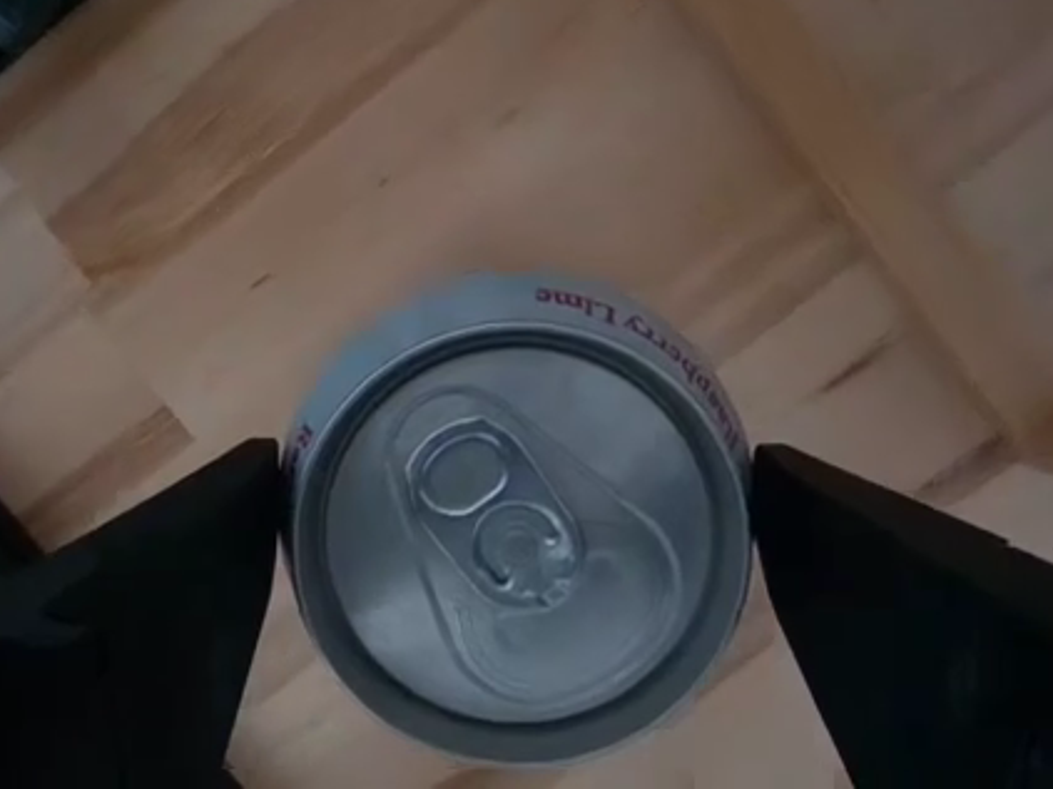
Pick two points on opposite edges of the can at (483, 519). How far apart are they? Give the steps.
Actual size ≈ 5.5 cm
Edge pixels: (286, 524), (744, 513)
Size in pixels = √((744 - 286)² + (524 - 513)²) = 458 px
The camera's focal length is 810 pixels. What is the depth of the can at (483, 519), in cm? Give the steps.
Depth = focal length × actual size / size in pixels = 810 × 5.5 / 458 = 9.7 cm
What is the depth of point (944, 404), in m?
0.20
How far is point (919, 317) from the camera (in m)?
0.20
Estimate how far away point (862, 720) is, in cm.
8.3
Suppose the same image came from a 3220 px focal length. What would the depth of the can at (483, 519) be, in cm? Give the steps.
Depth = focal length × actual size / size in pixels = 3220 × 5.5 / 458 = 38.7 cm
